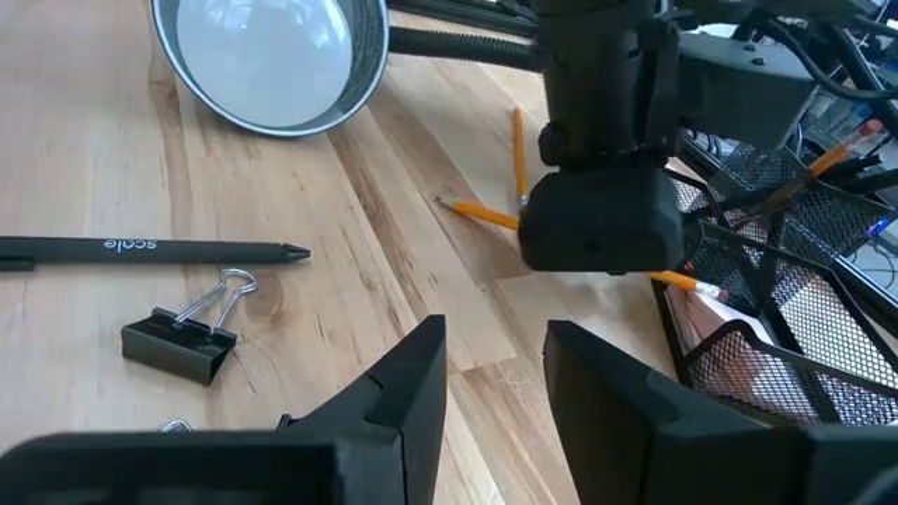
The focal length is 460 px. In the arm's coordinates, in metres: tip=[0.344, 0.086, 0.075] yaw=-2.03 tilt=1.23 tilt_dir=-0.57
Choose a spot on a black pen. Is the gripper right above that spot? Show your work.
Black pen: at (25, 251)
Going straight down, the gripper lands at: (415, 482)
Error right in the picture: about -0.162 m
Error up in the picture: about 0.061 m
Picture right, in the arm's axes = (cos(yaw), sin(yaw)) = (cos(-2.03), sin(-2.03)) = (-0.443, -0.896)
Picture up, in the arm's axes = (-sin(yaw), cos(yaw)) = (0.896, -0.443)
Move = error right * picture right + error up * picture up = -0.162 * (-0.443, -0.896) + 0.061 * (0.896, -0.443) = (0.126, 0.118) m
Goal = tip + move = (0.344, 0.086) + (0.126, 0.118) = (0.470, 0.204) m
Distance to move = sqrt(0.126^2 + 0.118^2) = 0.173 m
Lined up (within 0.02 m)? 0.173 >= 0.02, so no
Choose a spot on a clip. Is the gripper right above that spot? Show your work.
Clip: at (170, 342)
Going straight down, the gripper lands at: (415, 482)
Error right in the picture: about -0.096 m
Error up in the picture: about 0.030 m
Picture right, in the arm's axes = (cos(yaw), sin(yaw)) = (cos(-2.03), sin(-2.03)) = (-0.443, -0.896)
Picture up, in the arm's axes = (-sin(yaw), cos(yaw)) = (0.896, -0.443)
Move = error right * picture right + error up * picture up = -0.096 * (-0.443, -0.896) + 0.030 * (0.896, -0.443) = (0.069, 0.073) m
Goal = tip + move = (0.344, 0.086) + (0.069, 0.073) = (0.413, 0.159) m
Distance to move = sqrt(0.069^2 + 0.073^2) = 0.100 m
Lined up (within 0.02 m)? 0.100 >= 0.02, so no
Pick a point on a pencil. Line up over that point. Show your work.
Pencil: at (515, 114)
Going straight down, the gripper lands at: (415, 482)
Error right in the picture: about 0.075 m
Error up in the picture: about 0.358 m
Picture right, in the arm's axes = (cos(yaw), sin(yaw)) = (cos(-2.03), sin(-2.03)) = (-0.443, -0.896)
Picture up, in the arm's axes = (-sin(yaw), cos(yaw)) = (0.896, -0.443)
Move = error right * picture right + error up * picture up = 0.075 * (-0.443, -0.896) + 0.358 * (0.896, -0.443) = (0.288, -0.226) m
Goal = tip + move = (0.344, 0.086) + (0.288, -0.226) = (0.632, -0.140) m
Distance to move = sqrt(0.288^2 + (-0.226)^2) = 0.366 m
Already lined up (within 0.02 m)? 0.366 >= 0.02, so no
